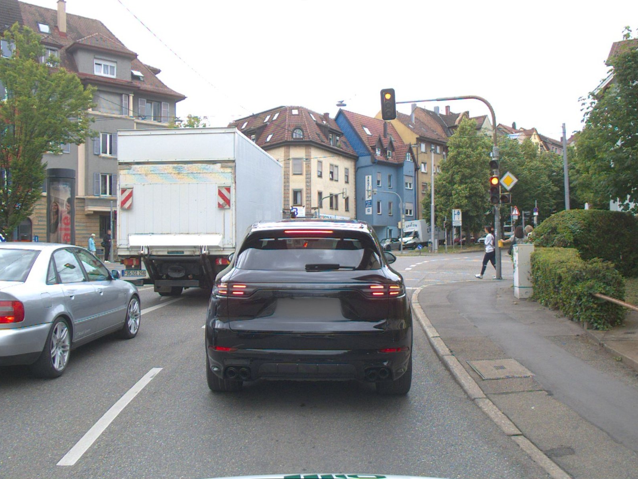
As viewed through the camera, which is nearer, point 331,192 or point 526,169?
point 526,169

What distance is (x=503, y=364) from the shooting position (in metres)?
7.15

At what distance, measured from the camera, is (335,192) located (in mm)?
74387

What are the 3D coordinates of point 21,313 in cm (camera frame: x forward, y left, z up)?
(610, 285, -68)

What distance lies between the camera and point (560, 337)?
28.3ft

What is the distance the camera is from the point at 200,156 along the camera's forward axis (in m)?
13.2

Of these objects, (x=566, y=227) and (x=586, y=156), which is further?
(x=586, y=156)

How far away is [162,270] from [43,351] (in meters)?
7.15

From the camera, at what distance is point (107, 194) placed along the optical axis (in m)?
57.8

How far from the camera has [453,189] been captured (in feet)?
213

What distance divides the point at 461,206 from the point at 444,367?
2280 inches

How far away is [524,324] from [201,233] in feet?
21.5

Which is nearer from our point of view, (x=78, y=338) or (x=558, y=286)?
(x=78, y=338)

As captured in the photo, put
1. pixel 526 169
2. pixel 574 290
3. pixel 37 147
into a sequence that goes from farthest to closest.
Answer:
pixel 526 169
pixel 37 147
pixel 574 290

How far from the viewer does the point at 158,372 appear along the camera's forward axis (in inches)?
278

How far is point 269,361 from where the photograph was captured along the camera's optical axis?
5596mm

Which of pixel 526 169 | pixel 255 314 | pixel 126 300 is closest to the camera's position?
pixel 255 314

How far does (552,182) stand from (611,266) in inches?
2991

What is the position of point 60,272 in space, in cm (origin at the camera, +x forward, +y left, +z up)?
(706, 287, -35)

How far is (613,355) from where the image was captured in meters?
7.39

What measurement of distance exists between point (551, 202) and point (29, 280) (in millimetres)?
76087

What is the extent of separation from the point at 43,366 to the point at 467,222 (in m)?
61.2

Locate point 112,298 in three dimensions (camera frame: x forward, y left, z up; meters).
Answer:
(8.31, 2.68, -0.73)
